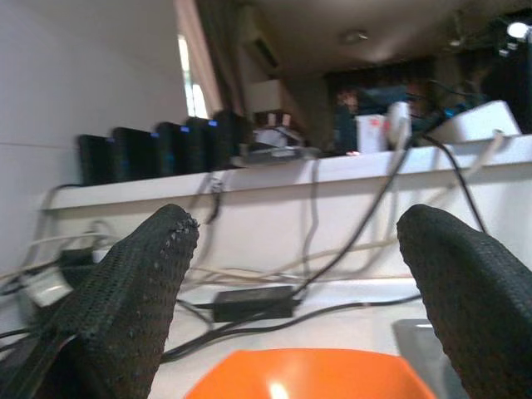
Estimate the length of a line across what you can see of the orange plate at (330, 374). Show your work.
Real size: about 17.2 cm
Edges: (207, 374), (416, 374)
Apparent size = 416 - 207 = 209 px
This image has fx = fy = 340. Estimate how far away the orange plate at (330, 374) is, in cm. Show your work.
Depth = focal length * real size / apparent size = 340 * 17.2 / 209 = 28.0 cm
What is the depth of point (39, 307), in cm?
51.1
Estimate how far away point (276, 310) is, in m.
0.52
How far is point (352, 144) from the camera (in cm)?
57.5
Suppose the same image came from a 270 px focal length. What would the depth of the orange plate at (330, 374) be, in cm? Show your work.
Depth = focal length * real size / apparent size = 270 * 17.2 / 209 = 22.2 cm
